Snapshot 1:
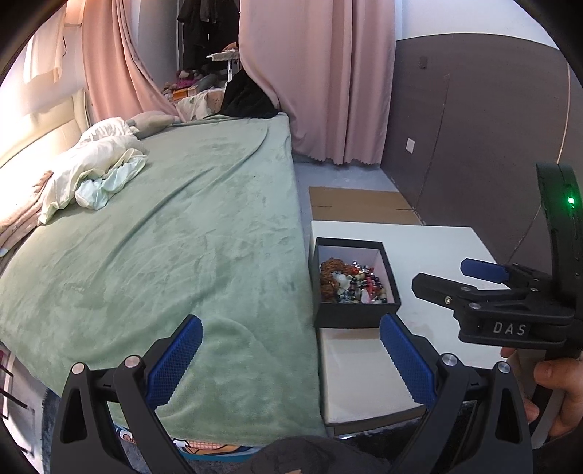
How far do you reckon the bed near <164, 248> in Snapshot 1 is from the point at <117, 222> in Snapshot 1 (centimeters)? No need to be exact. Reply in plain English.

The bed near <164, 248> in Snapshot 1 and the point at <117, 222> in Snapshot 1 sit about 22 cm from each other.

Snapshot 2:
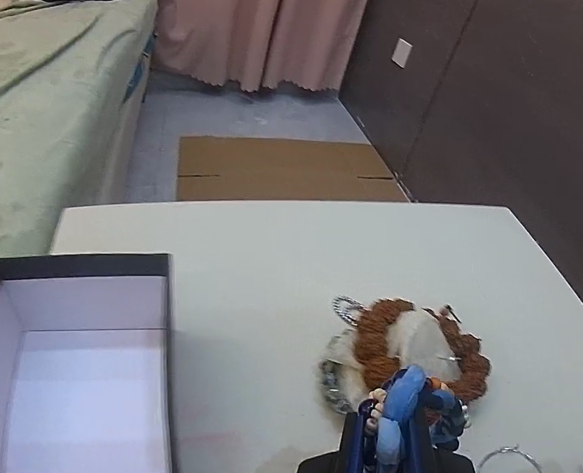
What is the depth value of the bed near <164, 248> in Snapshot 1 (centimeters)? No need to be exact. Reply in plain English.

Seen from the camera, the bed near <164, 248> in Snapshot 1 lies at a depth of 39 cm.

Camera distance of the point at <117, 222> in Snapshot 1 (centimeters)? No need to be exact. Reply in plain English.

From where the picture was taken, the point at <117, 222> in Snapshot 1 is about 45 cm away.

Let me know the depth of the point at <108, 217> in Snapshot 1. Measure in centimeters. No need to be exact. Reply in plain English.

The point at <108, 217> in Snapshot 1 lies at roughly 47 cm from the camera.

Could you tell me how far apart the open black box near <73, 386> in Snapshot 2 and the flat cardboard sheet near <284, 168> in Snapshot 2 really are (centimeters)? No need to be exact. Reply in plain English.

A straight line from the open black box near <73, 386> in Snapshot 2 to the flat cardboard sheet near <284, 168> in Snapshot 2 would be 113 cm long.

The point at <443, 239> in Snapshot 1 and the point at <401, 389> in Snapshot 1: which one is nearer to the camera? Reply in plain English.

When the point at <443, 239> in Snapshot 1 and the point at <401, 389> in Snapshot 1 are compared by distance to the camera, the closer is the point at <401, 389> in Snapshot 1.

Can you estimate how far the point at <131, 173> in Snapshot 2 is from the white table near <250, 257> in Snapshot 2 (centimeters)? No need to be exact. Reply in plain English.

The point at <131, 173> in Snapshot 2 lies at a distance from the white table near <250, 257> in Snapshot 2 of about 100 cm.

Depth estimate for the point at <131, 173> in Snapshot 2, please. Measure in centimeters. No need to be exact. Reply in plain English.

The point at <131, 173> in Snapshot 2 sits 117 cm from the camera.

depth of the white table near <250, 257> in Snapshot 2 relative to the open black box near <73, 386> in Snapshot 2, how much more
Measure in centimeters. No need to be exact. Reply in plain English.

From the viewpoint, the white table near <250, 257> in Snapshot 2 is farther than the open black box near <73, 386> in Snapshot 2 by approximately 10 cm.

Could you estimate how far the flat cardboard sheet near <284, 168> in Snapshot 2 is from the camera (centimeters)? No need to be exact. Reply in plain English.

The estimated depth of the flat cardboard sheet near <284, 168> in Snapshot 2 from the camera is 129 cm.

